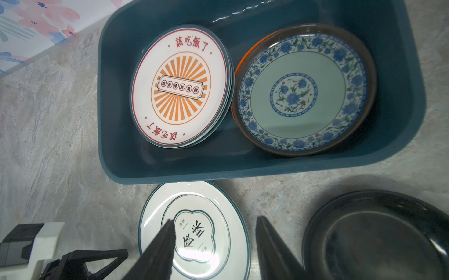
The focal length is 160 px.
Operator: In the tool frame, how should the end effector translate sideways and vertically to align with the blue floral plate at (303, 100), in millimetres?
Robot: 112 right, 40 up
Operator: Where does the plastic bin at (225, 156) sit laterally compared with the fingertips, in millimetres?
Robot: 14 right
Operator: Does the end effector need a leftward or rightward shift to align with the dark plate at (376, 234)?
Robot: right
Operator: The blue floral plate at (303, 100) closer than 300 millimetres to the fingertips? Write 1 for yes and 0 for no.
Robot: 1
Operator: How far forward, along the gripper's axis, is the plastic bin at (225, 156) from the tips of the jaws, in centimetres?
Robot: 13.9
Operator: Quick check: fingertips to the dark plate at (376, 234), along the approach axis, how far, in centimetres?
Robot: 5.2
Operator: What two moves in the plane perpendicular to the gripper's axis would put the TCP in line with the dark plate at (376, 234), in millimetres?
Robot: 180 right, 79 down
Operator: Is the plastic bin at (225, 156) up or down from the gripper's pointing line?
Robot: down
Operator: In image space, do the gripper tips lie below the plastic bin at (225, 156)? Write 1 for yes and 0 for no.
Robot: 1
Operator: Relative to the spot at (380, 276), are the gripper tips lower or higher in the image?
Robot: higher
